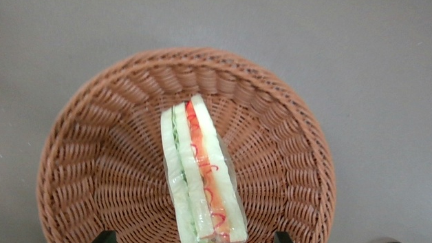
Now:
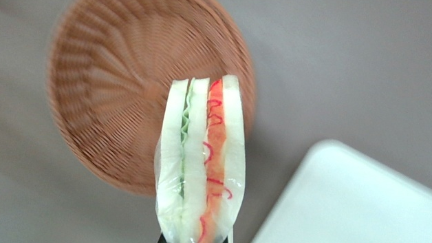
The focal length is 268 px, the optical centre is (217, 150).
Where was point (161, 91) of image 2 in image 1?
hidden
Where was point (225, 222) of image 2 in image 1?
moved
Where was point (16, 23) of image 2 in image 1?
out of view
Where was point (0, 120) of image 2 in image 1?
out of view
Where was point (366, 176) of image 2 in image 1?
out of view
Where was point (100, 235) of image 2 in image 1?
out of view
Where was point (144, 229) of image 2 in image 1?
out of view
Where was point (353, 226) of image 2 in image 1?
out of view
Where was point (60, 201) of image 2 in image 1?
out of view
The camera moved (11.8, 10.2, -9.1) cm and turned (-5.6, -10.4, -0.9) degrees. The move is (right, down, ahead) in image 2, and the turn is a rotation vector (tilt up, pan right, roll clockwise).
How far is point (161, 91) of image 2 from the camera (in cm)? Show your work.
In image 1: hidden, so can't triangulate
Depth by eye ≈ 39.5 cm
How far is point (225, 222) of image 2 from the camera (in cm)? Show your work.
In image 1: it moved, so can't triangulate
Depth by eye ≈ 14.1 cm
